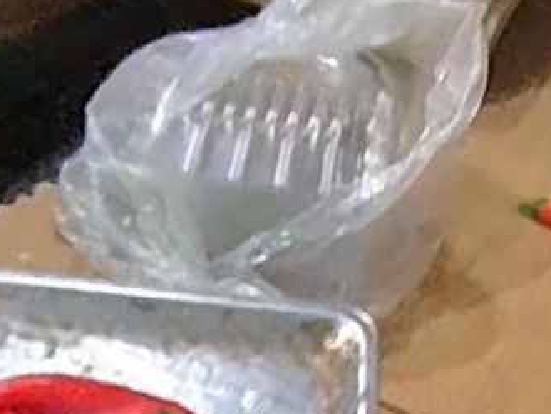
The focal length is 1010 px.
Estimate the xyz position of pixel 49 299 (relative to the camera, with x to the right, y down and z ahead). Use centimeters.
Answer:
(-11.1, 4.5, 50.0)

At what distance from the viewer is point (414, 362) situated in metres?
0.612

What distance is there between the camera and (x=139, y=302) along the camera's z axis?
0.505m

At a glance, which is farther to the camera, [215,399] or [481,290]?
[481,290]

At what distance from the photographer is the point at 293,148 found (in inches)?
26.09

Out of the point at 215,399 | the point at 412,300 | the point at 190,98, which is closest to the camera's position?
the point at 215,399

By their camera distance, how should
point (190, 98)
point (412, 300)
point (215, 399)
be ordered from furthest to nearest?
1. point (412, 300)
2. point (190, 98)
3. point (215, 399)

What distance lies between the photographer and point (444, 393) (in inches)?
23.69

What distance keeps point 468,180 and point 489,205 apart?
0.095 feet

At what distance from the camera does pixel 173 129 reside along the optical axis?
544mm

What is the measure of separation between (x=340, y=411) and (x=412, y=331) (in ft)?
0.542

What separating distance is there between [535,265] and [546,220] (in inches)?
1.91

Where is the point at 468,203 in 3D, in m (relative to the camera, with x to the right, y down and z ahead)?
(0.138, -0.003, 0.724)

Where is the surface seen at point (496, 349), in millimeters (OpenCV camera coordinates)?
(136, 87, 628)

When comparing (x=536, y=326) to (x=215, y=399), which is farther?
(x=536, y=326)

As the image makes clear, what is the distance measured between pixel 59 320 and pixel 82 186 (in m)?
0.149

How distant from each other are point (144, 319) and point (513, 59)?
0.481 metres

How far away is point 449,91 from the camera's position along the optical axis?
0.582 meters

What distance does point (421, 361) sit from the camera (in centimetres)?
61.3

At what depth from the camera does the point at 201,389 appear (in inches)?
19.13

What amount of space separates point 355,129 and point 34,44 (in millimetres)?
251

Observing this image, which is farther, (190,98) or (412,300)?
(412,300)

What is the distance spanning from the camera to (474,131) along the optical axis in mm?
785
